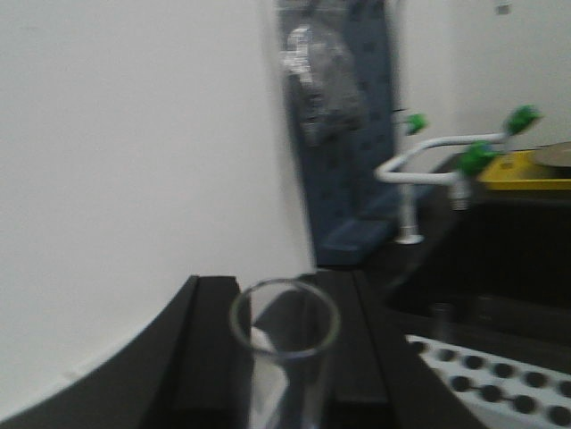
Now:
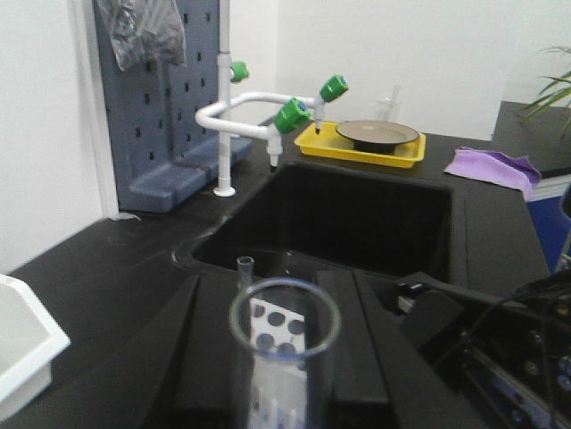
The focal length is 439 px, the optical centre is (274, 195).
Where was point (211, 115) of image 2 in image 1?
[391, 170]
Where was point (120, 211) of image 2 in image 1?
[318, 266]
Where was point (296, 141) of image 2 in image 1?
[483, 178]
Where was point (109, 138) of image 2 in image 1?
[303, 203]
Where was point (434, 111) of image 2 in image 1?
out of view
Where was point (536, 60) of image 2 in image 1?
out of view
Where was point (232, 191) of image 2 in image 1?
[418, 239]
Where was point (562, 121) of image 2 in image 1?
out of view
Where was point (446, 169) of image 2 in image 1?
out of view
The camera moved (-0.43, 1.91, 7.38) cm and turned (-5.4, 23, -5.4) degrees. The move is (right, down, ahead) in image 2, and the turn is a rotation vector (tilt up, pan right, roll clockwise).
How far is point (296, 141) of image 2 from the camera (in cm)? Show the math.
Match in image 1: (483, 178)
Lens distortion: small
Corrected for the turn = (483, 178) rotated by (5.4, -23, 5.4) degrees = (296, 150)
Shift in y = 150 - 141 = 9 px, too small to triangulate
Estimated depth ≈ 115.8 cm
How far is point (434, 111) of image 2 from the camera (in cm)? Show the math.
Match in image 1: out of view, so can't triangulate
Estimated depth ≈ 133.8 cm
